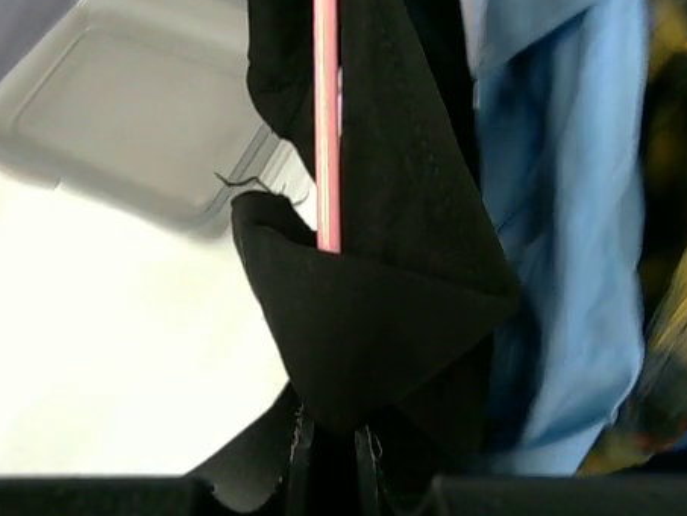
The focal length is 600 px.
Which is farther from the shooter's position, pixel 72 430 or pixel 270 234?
pixel 72 430

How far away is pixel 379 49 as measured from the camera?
4.52 inches

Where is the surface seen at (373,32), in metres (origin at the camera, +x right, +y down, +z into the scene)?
(0.006, -0.043, 0.115)

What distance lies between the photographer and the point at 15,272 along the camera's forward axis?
0.631 m

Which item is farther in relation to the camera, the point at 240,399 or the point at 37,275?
the point at 37,275

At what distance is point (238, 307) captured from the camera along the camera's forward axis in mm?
591

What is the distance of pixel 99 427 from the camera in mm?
549

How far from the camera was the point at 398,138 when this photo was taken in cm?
11.5

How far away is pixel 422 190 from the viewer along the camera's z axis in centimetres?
11.4

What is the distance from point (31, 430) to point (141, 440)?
11.2 centimetres

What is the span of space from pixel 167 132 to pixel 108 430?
13.37 inches

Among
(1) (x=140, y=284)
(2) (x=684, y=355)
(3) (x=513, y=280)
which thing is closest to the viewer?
(3) (x=513, y=280)

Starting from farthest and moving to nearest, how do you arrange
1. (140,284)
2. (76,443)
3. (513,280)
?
(140,284) → (76,443) → (513,280)

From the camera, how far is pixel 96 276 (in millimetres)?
619

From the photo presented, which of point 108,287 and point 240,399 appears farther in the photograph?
point 108,287

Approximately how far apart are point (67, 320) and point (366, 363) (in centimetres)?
56.7

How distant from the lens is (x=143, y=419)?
54.9 cm

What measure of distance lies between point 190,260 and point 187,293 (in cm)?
3.7

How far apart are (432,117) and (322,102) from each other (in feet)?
0.070

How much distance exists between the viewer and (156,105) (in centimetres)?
71.2

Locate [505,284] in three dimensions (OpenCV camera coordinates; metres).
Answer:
(0.031, 0.005, 0.114)

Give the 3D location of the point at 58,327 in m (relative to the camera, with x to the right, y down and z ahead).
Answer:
(-0.291, 0.070, 0.598)
